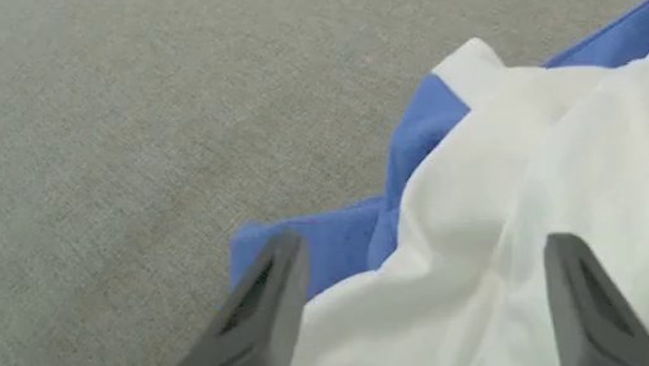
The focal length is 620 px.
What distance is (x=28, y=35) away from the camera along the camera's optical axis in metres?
0.435

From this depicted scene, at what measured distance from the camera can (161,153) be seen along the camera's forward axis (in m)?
0.332

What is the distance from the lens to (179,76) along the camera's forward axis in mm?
367

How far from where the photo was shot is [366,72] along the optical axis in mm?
320

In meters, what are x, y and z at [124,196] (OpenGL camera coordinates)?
(-0.095, -0.007, -0.322)

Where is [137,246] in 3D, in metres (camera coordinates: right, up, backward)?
(-0.083, -0.029, -0.299)

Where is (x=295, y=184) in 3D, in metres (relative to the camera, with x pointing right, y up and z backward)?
(-0.012, -0.001, -0.284)

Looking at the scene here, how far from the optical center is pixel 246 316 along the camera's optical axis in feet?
0.308

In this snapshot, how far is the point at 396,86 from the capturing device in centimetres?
30.3

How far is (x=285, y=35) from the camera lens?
364 millimetres

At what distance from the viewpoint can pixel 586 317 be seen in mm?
84

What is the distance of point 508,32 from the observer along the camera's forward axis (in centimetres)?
30.9
